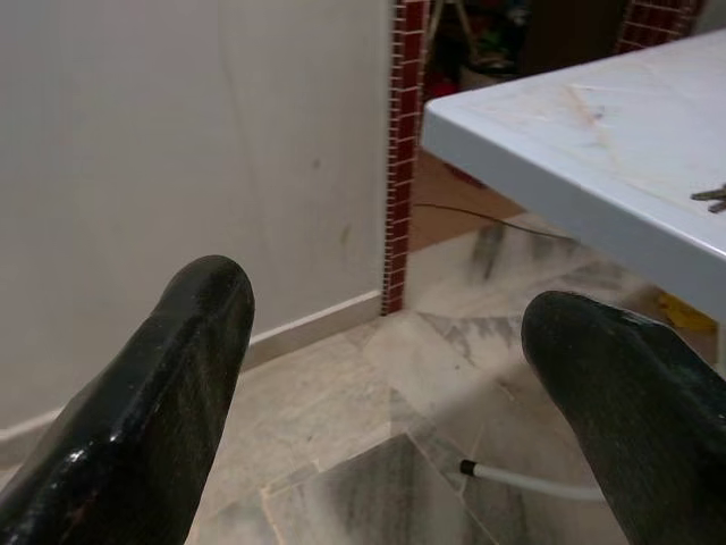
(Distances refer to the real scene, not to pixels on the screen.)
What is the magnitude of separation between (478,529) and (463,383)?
1.013 feet

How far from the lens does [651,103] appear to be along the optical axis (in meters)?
0.463

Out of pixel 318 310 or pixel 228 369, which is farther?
pixel 318 310

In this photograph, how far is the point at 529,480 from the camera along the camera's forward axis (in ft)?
2.767

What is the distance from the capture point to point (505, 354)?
3.660 ft

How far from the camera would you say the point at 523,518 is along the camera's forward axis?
0.836 m

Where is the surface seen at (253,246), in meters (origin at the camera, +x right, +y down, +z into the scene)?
(-0.226, -0.039, 0.917)

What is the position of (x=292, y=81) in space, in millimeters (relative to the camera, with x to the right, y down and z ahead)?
(-129, -320, 795)

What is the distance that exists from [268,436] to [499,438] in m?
0.478

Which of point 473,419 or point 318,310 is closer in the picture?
point 473,419

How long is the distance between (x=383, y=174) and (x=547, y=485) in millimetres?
684

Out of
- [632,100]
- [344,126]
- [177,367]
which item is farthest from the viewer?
[344,126]

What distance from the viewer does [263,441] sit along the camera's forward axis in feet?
3.086

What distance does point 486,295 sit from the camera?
1.276 m

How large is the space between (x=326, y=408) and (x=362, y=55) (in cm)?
71.4

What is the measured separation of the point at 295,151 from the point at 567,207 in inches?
24.06

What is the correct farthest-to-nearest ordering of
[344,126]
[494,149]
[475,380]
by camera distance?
[475,380]
[344,126]
[494,149]

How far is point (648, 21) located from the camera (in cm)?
126.3

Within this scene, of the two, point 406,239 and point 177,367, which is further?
point 406,239

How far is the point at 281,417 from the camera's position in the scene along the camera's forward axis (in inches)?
38.62

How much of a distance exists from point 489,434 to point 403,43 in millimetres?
785

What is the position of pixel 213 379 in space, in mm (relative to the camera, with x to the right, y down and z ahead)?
(-26, 19, 79)

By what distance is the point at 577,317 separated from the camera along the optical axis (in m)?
0.087
